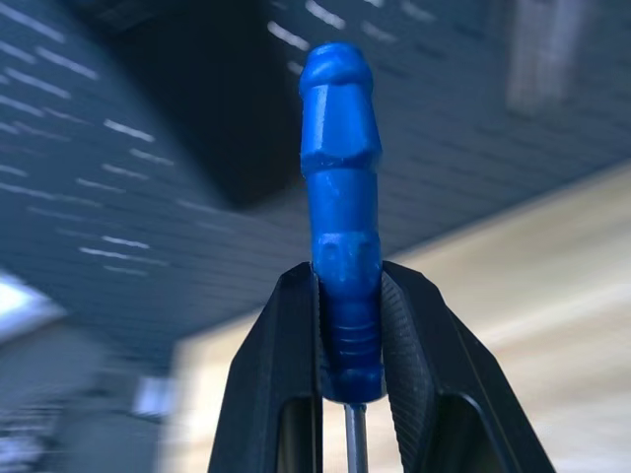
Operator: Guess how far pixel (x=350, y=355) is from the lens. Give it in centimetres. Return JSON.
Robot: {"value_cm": 9.1}
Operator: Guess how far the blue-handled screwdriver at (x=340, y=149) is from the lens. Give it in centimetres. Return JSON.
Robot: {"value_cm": 9.1}
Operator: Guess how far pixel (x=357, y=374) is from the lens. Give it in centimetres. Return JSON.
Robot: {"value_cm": 9.1}
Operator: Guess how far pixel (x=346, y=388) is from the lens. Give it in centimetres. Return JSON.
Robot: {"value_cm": 9.1}
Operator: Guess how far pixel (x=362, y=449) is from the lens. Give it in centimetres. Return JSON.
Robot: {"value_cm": 9.8}
